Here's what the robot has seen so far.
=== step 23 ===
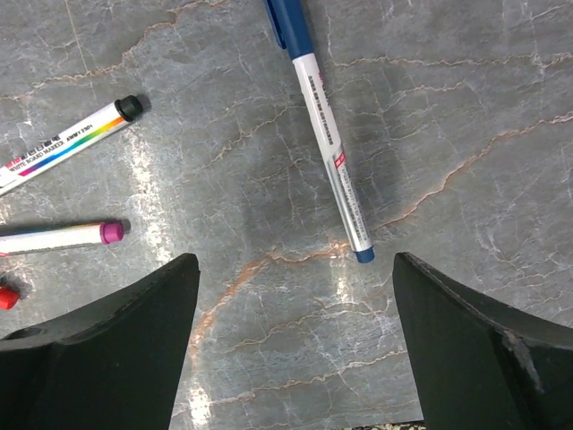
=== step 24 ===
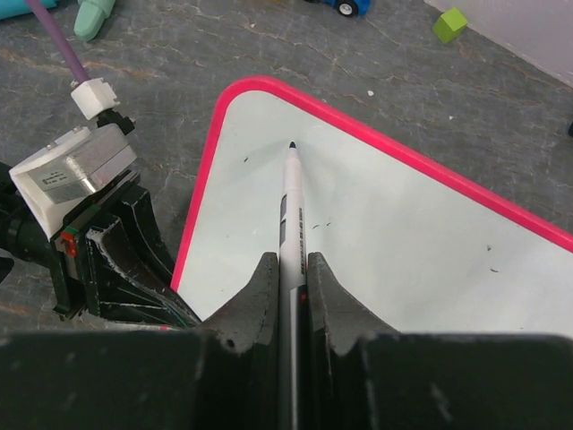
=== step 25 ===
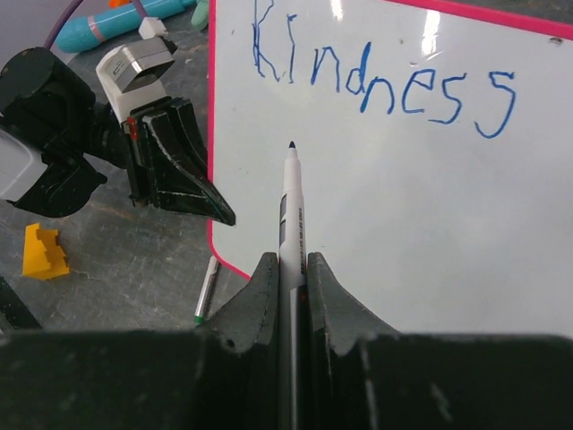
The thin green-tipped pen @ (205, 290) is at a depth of 42.6 centimeters.
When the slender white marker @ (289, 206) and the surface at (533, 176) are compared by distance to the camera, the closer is the slender white marker @ (289, 206).
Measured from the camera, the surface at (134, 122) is 34.9 centimeters away.
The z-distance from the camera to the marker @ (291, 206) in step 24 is 15.0 centimeters.
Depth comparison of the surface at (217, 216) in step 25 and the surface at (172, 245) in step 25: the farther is the surface at (172, 245) in step 25.
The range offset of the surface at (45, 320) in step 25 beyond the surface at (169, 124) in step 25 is 10.9 centimeters.
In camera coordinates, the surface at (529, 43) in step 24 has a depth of 45.0 centimeters.
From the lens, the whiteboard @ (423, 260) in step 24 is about 21.2 centimeters away.
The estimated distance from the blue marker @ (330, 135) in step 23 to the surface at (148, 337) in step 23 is 11.2 centimeters.
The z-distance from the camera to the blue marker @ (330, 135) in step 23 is 17.1 centimeters.
